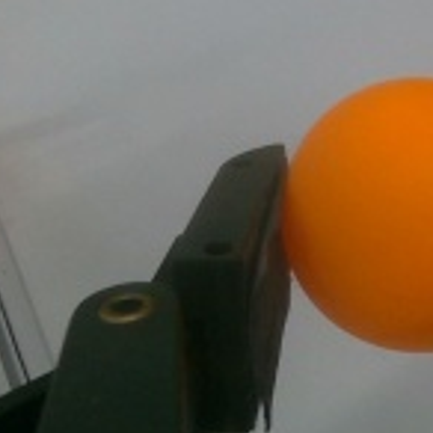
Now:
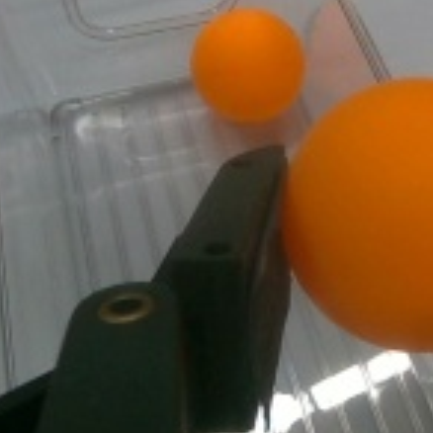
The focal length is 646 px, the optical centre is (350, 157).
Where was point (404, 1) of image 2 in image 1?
[115, 51]
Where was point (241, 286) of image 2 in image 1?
on the gripper
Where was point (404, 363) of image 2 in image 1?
out of view
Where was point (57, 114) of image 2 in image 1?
out of view
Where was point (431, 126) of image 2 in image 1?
moved
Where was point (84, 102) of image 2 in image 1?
out of view
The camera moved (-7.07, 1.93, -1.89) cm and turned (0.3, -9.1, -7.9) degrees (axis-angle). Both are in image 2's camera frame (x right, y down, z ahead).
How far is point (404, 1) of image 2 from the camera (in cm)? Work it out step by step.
Match in image 1: (115, 51)
Lens distortion: small
Without the rotation = (115, 51) rotated by (-0.3, 9.1, 7.9) degrees = (241, 36)
Disparity in x = 241 − 404 = -163 px
Pixels from centre = 241 − 350 = -109 px
Depth = (focal length × move right − pixels from centre × move ahead) / disparity = (646 × (-7.07) − (-109) × (-1.89)) / (-163) = (-4567.22 − 206.01) / (-163) = -4773.23 / (-163) = 29.3 cm
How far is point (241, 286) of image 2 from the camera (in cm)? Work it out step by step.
Match in image 1: it moves with the camera, so can't triangulate
Depth by eye ≈ 7.1 cm
